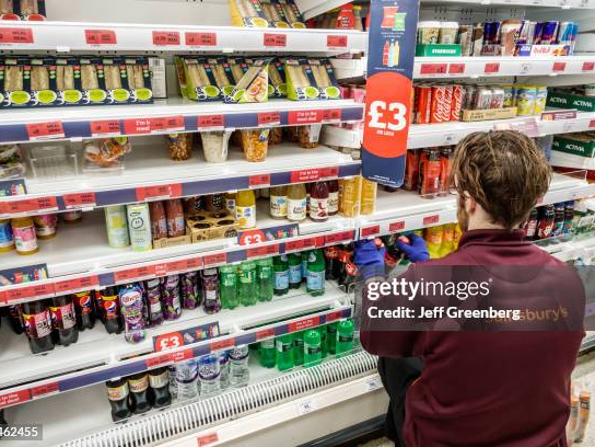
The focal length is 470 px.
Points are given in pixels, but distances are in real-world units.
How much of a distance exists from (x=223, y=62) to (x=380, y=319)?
1515 mm

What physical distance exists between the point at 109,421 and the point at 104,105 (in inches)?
56.8

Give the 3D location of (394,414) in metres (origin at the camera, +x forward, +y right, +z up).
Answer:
(1.92, 0.39, -0.78)

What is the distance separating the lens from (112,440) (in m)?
2.07

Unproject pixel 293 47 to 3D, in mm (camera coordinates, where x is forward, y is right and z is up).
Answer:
(2008, -16, 747)

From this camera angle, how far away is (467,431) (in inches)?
52.7

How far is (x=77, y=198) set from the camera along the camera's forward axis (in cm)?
180

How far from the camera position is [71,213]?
7.64ft

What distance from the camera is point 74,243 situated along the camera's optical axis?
2.13 metres

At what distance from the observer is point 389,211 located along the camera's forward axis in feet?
8.50

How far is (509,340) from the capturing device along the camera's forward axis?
4.15ft

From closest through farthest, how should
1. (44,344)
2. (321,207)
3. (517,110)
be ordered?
(44,344) < (321,207) < (517,110)

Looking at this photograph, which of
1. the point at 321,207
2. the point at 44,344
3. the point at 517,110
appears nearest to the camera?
the point at 44,344

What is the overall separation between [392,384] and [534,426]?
0.70 m

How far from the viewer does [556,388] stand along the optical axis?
133 cm

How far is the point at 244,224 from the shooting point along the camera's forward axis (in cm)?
227

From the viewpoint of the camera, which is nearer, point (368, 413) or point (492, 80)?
point (368, 413)

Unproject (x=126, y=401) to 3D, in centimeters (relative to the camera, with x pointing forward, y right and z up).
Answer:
(223, -81, -84)

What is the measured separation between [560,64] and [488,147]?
73.7 inches

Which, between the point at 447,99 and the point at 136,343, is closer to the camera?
the point at 136,343

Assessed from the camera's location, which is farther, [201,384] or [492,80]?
[492,80]

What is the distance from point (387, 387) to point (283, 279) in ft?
2.66

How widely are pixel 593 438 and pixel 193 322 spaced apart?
2375 millimetres
